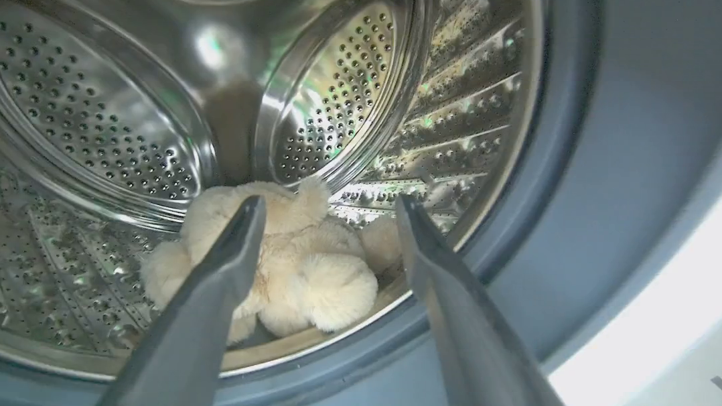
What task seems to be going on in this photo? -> The gripper seems to be loading or unloading a soft item at a washing machine.
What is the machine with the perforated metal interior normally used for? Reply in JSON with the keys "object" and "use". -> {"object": "washing machine", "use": "washing laundry"}
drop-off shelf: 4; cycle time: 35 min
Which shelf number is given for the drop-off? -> Shelf 4
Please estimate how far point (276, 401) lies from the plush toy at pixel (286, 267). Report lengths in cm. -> 9.8 cm
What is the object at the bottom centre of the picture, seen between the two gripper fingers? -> It is a fluffy, cream-coloured item that looks like a plush toy.
